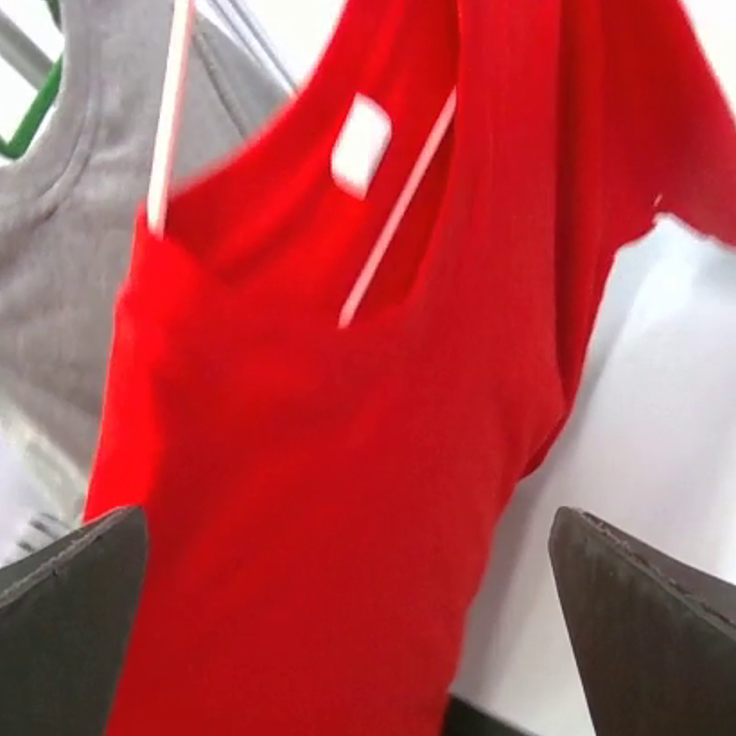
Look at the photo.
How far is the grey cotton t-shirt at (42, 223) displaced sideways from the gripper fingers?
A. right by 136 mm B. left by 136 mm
B. left by 136 mm
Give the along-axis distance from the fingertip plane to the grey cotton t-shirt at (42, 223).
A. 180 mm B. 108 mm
A. 180 mm
